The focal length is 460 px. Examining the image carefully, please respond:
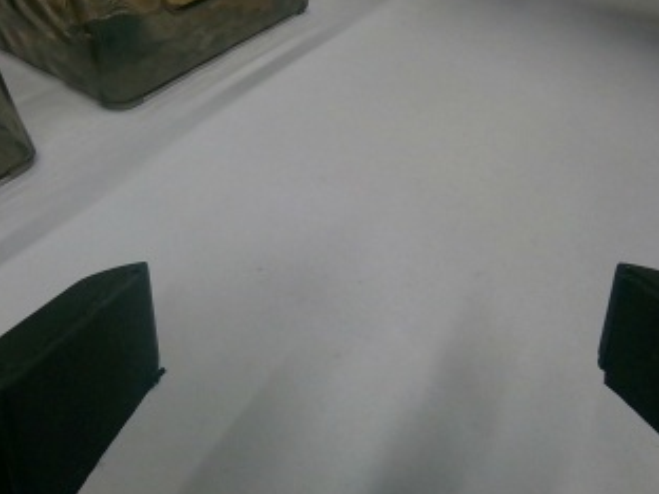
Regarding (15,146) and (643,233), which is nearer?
(15,146)

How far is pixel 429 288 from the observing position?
15.4cm

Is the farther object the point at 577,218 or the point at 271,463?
the point at 577,218

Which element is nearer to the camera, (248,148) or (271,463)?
(271,463)

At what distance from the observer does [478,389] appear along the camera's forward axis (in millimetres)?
133

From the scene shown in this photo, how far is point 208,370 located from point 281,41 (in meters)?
0.192

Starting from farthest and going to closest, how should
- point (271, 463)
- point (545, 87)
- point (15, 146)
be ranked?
point (545, 87) > point (15, 146) > point (271, 463)

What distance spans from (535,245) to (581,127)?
96 millimetres

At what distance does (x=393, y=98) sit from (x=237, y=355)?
15.3 cm

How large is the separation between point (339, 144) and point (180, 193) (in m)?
0.070

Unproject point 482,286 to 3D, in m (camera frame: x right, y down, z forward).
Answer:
(0.053, 0.014, 0.158)

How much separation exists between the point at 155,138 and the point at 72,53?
4.7cm

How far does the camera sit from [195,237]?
15.7 centimetres

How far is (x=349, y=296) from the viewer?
14.9 centimetres

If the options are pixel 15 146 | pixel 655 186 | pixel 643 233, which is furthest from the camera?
pixel 655 186

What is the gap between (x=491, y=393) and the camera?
0.433 feet

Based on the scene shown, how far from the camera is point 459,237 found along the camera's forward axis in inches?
6.73

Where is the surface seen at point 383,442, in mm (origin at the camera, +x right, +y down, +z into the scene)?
(14, 51, 120)

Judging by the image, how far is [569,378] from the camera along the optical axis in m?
0.138

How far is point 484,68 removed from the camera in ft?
0.843

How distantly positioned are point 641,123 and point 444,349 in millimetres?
190

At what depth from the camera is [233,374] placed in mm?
128

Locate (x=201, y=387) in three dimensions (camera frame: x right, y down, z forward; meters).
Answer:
(-0.035, 0.038, 0.124)
